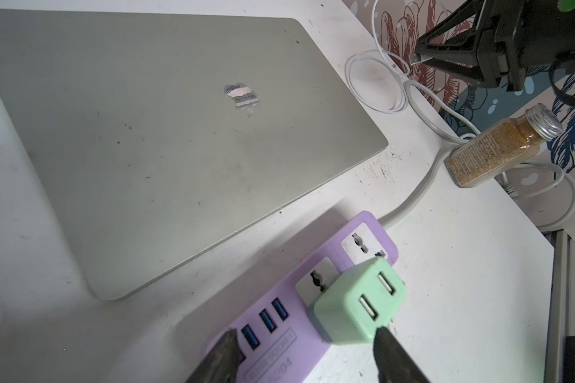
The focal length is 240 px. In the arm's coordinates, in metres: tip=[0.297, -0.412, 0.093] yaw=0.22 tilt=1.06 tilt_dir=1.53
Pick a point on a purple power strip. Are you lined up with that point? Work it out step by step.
Purple power strip: at (276, 366)
Spot straight below the gripper: (269, 342)
Offset right in the image ≈ 0.005 m
Offset up in the image ≈ -0.010 m
Image right, in the arm's axes = (cos(yaw), sin(yaw)) = (cos(0.22), sin(0.22)) = (0.976, 0.218)
Image up, in the arm's axes = (-sin(yaw), cos(yaw)) = (-0.218, 0.976)
Move = offset right × image right + offset up × image up = 0.005 × (0.976, 0.218) + (-0.010) × (-0.218, 0.976) = (0.007, -0.009) m
New position = tip + move = (0.297, -0.412) + (0.007, -0.009) = (0.304, -0.421) m
Length of the move = √(0.007² + (-0.009)²) = 0.011 m
Lined up (within 0.02 m)? 0.011 < 0.02, so yes
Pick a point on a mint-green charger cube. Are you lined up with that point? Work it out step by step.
Mint-green charger cube: at (357, 304)
Spot straight below the gripper: (269, 342)
Offset right in the image ≈ 0.030 m
Offset up in the image ≈ 0.014 m
Image right, in the arm's axes = (cos(yaw), sin(yaw)) = (cos(0.22), sin(0.22)) = (0.976, 0.218)
Image up, in the arm's axes = (-sin(yaw), cos(yaw)) = (-0.218, 0.976)
Move = offset right × image right + offset up × image up = 0.030 × (0.976, 0.218) + 0.014 × (-0.218, 0.976) = (0.026, 0.020) m
New position = tip + move = (0.297, -0.412) + (0.026, 0.020) = (0.323, -0.392) m
Length of the move = √(0.026² + 0.020²) = 0.033 m
Lined up (within 0.02 m)? 0.033 ≥ 0.02, so no
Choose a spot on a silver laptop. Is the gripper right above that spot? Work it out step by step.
Silver laptop: at (183, 121)
Spot straight below the gripper: (269, 342)
Offset right in the image ≈ -0.079 m
Offset up in the image ≈ 0.144 m
Image right, in the arm's axes = (cos(yaw), sin(yaw)) = (cos(0.22), sin(0.22)) = (0.976, 0.218)
Image up, in the arm's axes = (-sin(yaw), cos(yaw)) = (-0.218, 0.976)
Move = offset right × image right + offset up × image up = -0.079 × (0.976, 0.218) + 0.144 × (-0.218, 0.976) = (-0.108, 0.123) m
New position = tip + move = (0.297, -0.412) + (-0.108, 0.123) = (0.189, -0.289) m
Length of the move = √((-0.108)² + 0.123²) = 0.164 m
Lined up (within 0.02 m)? 0.164 ≥ 0.02, so no
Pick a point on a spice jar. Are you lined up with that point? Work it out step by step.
Spice jar: at (509, 143)
Spot straight below the gripper: (269, 342)
Offset right in the image ≈ 0.270 m
Offset up in the image ≈ 0.201 m
Image right, in the arm's axes = (cos(yaw), sin(yaw)) = (cos(0.22), sin(0.22)) = (0.976, 0.218)
Image up, in the arm's axes = (-sin(yaw), cos(yaw)) = (-0.218, 0.976)
Move = offset right × image right + offset up × image up = 0.270 × (0.976, 0.218) + 0.201 × (-0.218, 0.976) = (0.220, 0.255) m
New position = tip + move = (0.297, -0.412) + (0.220, 0.255) = (0.517, -0.157) m
Length of the move = √(0.220² + 0.255²) = 0.337 m
Lined up (within 0.02 m)? 0.337 ≥ 0.02, so no
